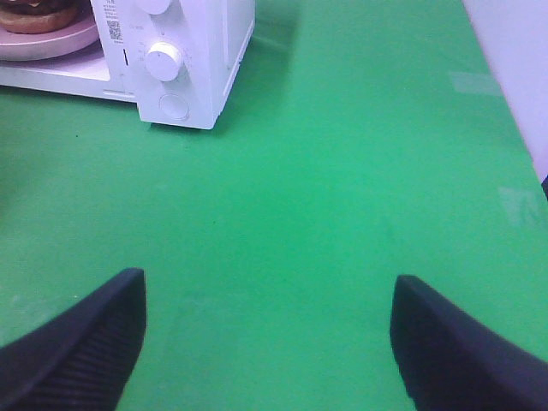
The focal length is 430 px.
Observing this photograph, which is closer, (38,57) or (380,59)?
(38,57)

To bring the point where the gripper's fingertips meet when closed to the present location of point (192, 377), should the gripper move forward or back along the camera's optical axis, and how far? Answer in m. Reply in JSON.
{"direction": "forward", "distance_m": 0.223}

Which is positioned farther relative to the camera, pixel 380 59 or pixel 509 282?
pixel 380 59

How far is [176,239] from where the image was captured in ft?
1.42

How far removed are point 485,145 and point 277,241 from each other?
1.037 ft

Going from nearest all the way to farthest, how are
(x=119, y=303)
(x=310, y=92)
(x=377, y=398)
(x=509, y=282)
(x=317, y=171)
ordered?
(x=119, y=303) → (x=377, y=398) → (x=509, y=282) → (x=317, y=171) → (x=310, y=92)

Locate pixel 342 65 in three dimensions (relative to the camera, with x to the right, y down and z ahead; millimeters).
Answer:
(107, -196, 675)

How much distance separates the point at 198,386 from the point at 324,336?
0.368 feet

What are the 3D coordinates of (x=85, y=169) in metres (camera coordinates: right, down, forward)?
(-0.216, -0.023, 0.492)

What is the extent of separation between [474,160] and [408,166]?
0.09m

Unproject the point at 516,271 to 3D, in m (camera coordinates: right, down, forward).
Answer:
(0.240, 0.080, 0.429)

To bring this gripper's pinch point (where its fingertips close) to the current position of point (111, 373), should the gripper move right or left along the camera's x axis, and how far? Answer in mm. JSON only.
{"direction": "left", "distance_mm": 34}

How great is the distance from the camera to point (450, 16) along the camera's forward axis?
81.0 cm

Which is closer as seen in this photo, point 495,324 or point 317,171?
point 495,324

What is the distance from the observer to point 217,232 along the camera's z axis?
441 mm

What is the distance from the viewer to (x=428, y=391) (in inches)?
4.11

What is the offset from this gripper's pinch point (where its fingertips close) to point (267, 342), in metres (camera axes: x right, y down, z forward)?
(-0.006, 0.099, 0.245)

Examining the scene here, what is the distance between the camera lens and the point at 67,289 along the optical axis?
389 millimetres

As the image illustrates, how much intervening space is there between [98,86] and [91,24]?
9.7cm

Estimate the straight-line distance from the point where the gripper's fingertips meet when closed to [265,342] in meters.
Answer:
0.26

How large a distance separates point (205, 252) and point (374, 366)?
0.18 metres

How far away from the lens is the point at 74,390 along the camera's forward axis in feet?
0.23

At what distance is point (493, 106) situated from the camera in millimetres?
620

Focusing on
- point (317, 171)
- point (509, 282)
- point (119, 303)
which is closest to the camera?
point (119, 303)

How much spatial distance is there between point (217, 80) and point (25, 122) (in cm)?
25.1

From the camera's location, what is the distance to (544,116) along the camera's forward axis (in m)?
0.55

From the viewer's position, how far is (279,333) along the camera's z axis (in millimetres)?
371
